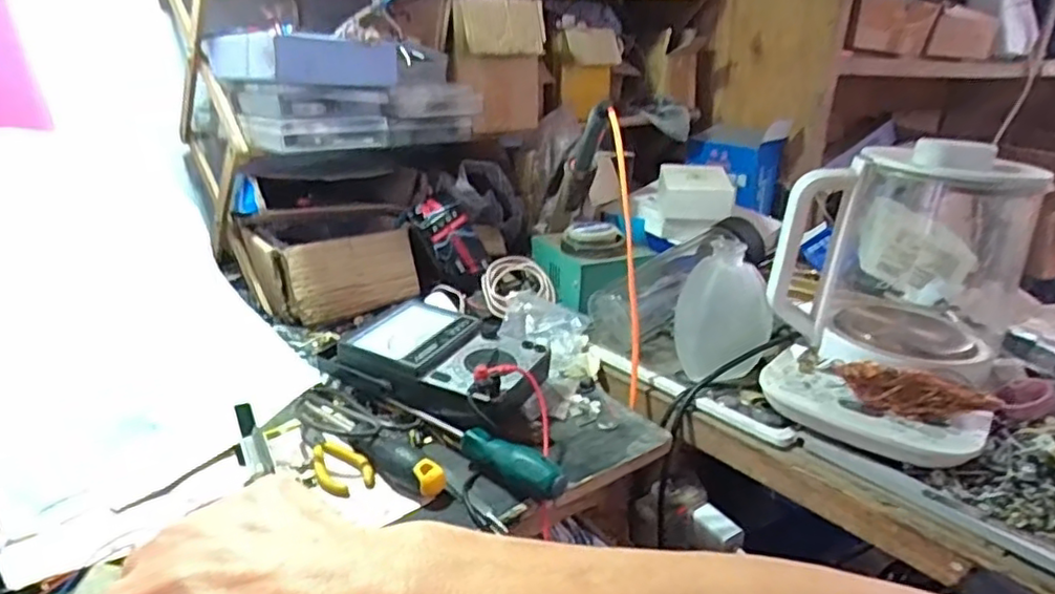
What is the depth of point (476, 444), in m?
0.519
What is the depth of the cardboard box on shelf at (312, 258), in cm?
78.3
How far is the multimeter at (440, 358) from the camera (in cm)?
61.8
